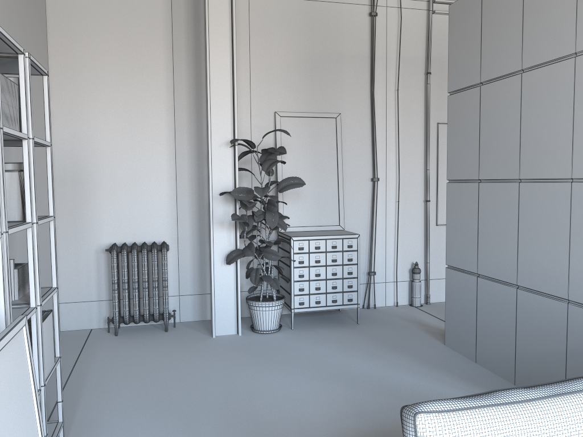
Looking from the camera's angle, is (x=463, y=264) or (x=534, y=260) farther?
(x=463, y=264)

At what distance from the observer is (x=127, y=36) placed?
217 inches

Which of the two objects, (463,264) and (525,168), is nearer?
(525,168)

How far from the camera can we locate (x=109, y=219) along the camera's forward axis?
5.60m

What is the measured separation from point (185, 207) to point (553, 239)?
150 inches

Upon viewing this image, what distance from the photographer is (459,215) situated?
4640 mm

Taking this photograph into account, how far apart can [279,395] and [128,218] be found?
285 centimetres

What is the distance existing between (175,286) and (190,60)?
2.59 m

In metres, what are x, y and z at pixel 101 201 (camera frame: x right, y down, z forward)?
(-2.10, -0.19, 5.57)

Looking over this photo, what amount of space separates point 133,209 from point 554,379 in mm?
4365

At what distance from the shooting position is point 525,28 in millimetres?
3746

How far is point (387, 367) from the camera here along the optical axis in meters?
4.38

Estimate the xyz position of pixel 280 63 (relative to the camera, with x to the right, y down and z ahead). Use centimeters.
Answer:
(-13, -183, 596)

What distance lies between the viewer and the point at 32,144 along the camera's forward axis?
252 cm

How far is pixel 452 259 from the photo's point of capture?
478 centimetres

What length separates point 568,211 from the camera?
3.40 metres

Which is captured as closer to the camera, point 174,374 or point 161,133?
point 174,374

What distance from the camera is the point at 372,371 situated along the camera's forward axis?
4.30 metres

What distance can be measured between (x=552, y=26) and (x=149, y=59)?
4.00 metres

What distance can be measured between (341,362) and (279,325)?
120 centimetres

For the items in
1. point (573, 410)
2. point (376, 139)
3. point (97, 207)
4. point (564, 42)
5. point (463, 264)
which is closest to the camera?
point (573, 410)

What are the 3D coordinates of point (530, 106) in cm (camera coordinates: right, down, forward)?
(176, -82, 372)

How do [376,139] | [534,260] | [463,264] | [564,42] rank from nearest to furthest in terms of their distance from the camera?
[564,42]
[534,260]
[463,264]
[376,139]
